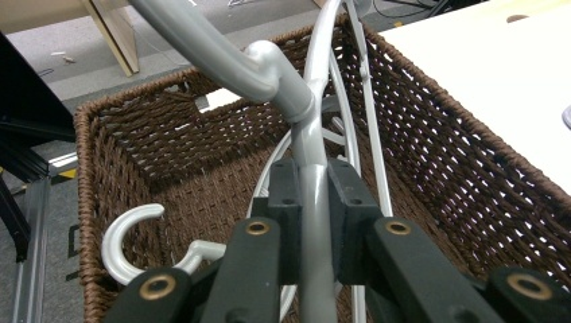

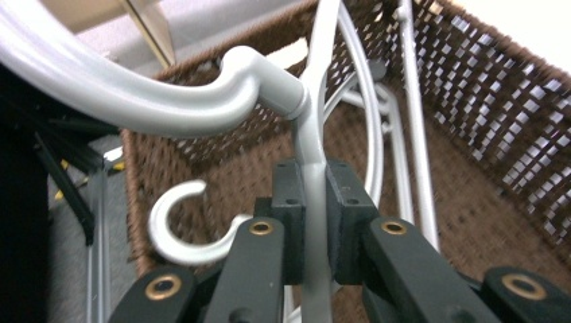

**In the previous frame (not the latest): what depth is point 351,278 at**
~7.8 centimetres

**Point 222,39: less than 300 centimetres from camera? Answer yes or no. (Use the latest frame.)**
Yes

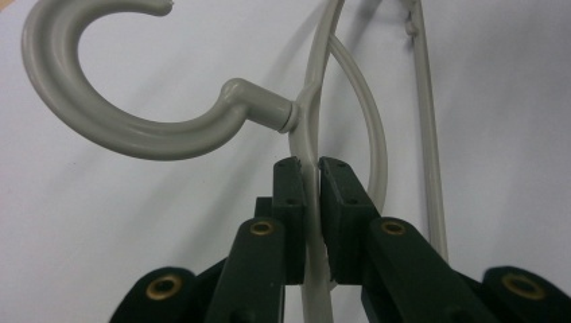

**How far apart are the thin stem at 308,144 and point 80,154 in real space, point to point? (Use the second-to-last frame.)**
~129.3 centimetres

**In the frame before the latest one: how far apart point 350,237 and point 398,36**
~26.6 centimetres

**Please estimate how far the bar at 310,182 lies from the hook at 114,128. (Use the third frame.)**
~5.6 centimetres

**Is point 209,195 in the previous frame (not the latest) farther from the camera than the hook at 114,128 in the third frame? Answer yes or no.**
Yes

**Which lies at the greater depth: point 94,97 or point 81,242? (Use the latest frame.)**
Point 81,242

